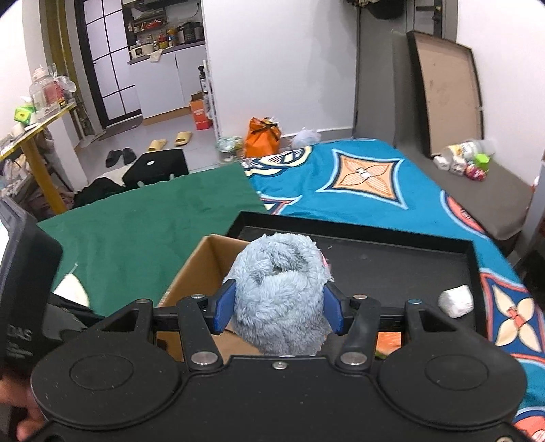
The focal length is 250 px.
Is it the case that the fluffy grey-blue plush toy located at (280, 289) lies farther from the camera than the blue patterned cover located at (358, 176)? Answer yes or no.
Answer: No
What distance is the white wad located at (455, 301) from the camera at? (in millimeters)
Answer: Roughly 274 mm from the viewpoint.
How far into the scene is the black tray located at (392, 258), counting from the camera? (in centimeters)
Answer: Estimated at 37.3 cm.
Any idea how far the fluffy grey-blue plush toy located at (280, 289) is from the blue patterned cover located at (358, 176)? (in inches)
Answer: About 19.0 in apart.
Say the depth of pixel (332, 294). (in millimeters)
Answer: The depth is 109 mm.
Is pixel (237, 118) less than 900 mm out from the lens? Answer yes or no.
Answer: No
